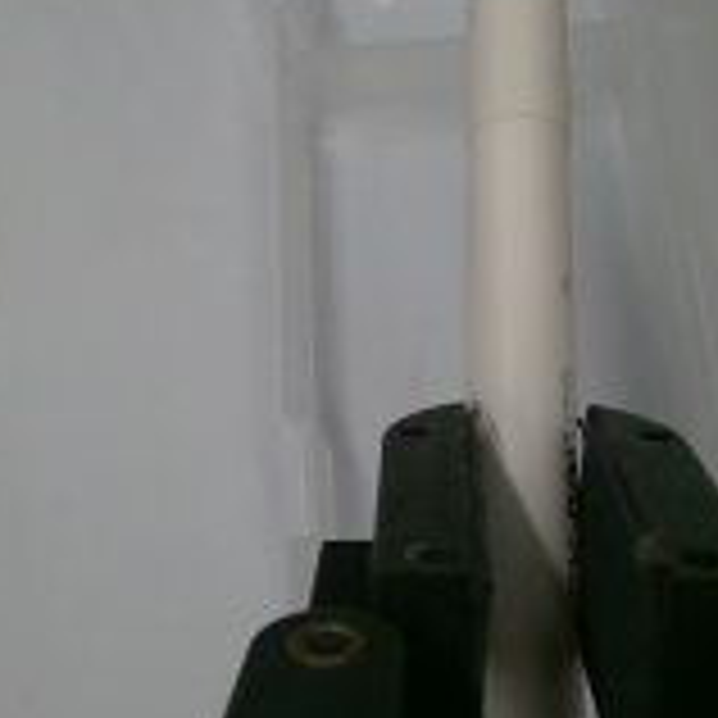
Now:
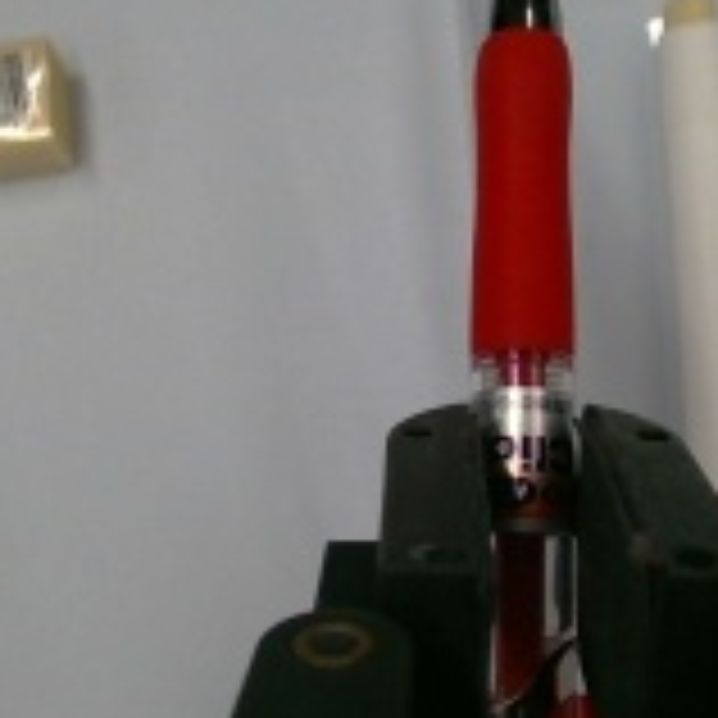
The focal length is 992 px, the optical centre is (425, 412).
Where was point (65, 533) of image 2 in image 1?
out of view
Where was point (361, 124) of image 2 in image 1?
[201, 264]
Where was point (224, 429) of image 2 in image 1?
[53, 567]
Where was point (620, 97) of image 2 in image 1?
[451, 234]
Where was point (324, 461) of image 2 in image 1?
[147, 599]
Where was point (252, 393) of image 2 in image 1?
[81, 531]
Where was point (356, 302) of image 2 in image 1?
[187, 440]
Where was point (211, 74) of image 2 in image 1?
[62, 217]
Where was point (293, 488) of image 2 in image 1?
[115, 627]
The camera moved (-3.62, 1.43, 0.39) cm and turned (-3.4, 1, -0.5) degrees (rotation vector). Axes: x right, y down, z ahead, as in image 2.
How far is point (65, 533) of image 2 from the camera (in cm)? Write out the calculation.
Match in image 1: out of view, so can't triangulate
Depth by eye ≈ 17.5 cm
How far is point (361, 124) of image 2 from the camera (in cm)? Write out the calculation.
Match in image 1: (201, 264)
Lens distortion: small
Corrected for the turn = (201, 264) rotated by (3.4, -1, 0.5) degrees = (182, 200)
Shift in x = 182 − 361 = -179 px
Pixels from centre = 182 − 425 = -243 px
Depth = (focal length × move right − pixels from centre × move ahead) / shift = (992 × (-3.62) − (-243) × 0.39) / (-179) = (-3591.04 − (-94.77)) / (-179) = -3496.27 / (-179) = 19.5 cm
